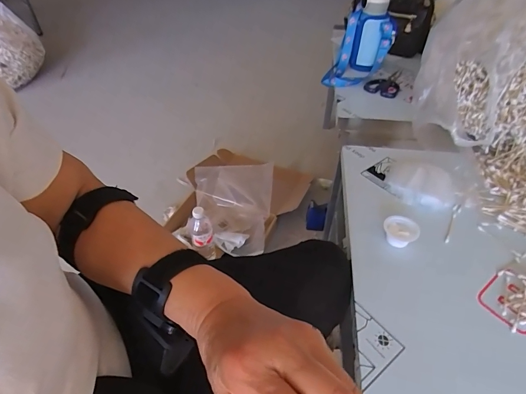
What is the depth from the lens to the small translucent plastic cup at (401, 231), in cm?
54.5
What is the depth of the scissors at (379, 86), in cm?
95.3
